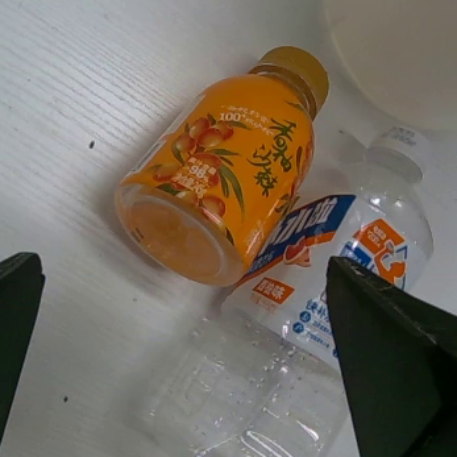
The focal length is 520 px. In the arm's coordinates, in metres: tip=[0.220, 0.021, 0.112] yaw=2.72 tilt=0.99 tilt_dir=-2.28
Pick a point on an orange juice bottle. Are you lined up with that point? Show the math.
Orange juice bottle: pixel (204, 198)
Going straight down, the gripper lands at: (101, 254)
Error right in the image ≈ 0.022 m
Error up in the image ≈ 0.023 m
Image right, in the arm's axes = (cos(yaw), sin(yaw)) = (cos(2.72), sin(2.72)) = (-0.912, 0.409)
Image up, in the arm's axes = (-sin(yaw), cos(yaw)) = (-0.409, -0.912)
Move = error right · image right + error up · image up = 0.022 · (-0.912, 0.409) + 0.023 · (-0.409, -0.912) = (-0.029, -0.012) m
New position = tip + move = (0.220, 0.021) + (-0.029, -0.012) = (0.191, 0.009) m
Distance to move = √((-0.029)² + (-0.012)²) = 0.031 m
Lined up (within 0.02 m)? 0.031 ≥ 0.02, so no
